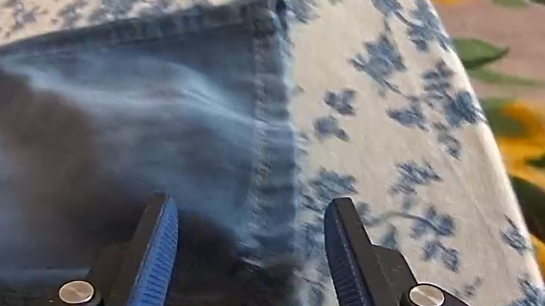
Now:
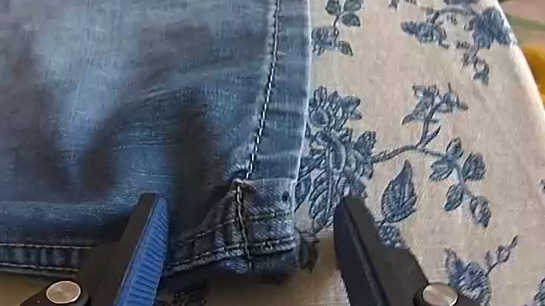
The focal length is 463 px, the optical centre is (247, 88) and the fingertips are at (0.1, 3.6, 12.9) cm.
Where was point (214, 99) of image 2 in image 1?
[218, 188]
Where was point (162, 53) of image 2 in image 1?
[175, 148]
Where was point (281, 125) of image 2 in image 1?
[277, 202]
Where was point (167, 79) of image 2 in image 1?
[179, 169]
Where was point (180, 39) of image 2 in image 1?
[190, 137]
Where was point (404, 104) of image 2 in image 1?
[389, 179]
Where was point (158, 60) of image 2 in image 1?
[171, 153]
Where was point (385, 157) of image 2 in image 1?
[374, 222]
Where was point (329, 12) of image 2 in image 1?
[327, 103]
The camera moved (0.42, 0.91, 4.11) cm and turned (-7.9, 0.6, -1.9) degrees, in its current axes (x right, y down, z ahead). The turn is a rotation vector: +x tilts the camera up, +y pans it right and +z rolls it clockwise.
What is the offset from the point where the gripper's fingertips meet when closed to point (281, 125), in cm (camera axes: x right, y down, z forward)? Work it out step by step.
In image 1: (277, 202)
Lens distortion: too large to triangulate
Estimated depth ≈ 13.5 cm
Right of the camera = (x − centre x) × depth / focal length = (281 − 247) × 13.5 / 463 = 1.0 cm
Down from the camera = (y − centre y) × depth / focal length = (125 − 88) × 13.5 / 463 = 1.1 cm
Offset = (right, down, depth) − fingertips = (1.0, 1.1, 13.5) − (0.1, 3.6, 12.9) = (0.9, -2.5, 0.6) cm
Between the fingers? no
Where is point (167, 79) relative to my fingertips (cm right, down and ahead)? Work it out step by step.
In image 1: (179, 169)
Lens distortion: small
With the camera's turn undone = (179, 169) rotated by (7.9, -0.6, 1.9) degrees = (173, 102)
Parallax in y = 102 − 79 = 23 px
Pixels from centre = 102 − 88 = 14 px
Depth = (focal length × move down − pixels from centre × move ahead) / parallax = (463 × 0.91 − 14 × 4.11) / 23 = (421.33 − 57.54) / 23 = 363.79 / 23 = 15.8 cm
Right of the camera = (x − centre x) × depth / focal length = (167 − 247) × 15.8 / 463 = -2.7 cm
Down from the camera = (y − centre y) × depth / focal length = (79 − 88) × 15.8 / 463 = -0.3 cm
Offset = (right, down, depth) − fingertips = (-2.7, -0.3, 15.8) − (0.1, 3.6, 12.9) = (-2.8, -3.9, 2.9) cm
Between the fingers? no
